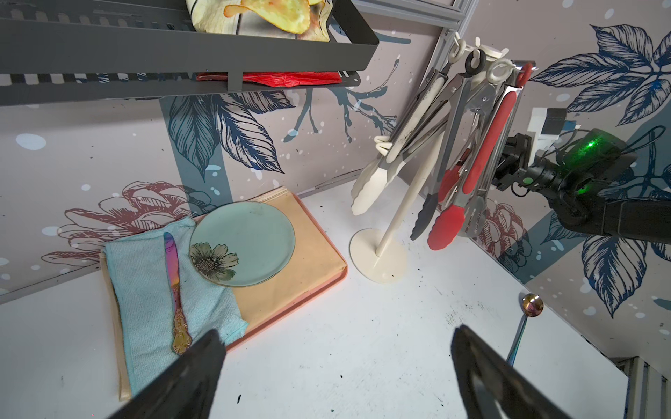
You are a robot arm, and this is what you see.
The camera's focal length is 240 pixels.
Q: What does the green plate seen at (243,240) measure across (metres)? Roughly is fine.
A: About 0.20 metres.
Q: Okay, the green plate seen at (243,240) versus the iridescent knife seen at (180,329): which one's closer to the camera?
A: The iridescent knife.
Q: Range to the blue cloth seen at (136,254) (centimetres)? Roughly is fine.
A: About 41 centimetres.
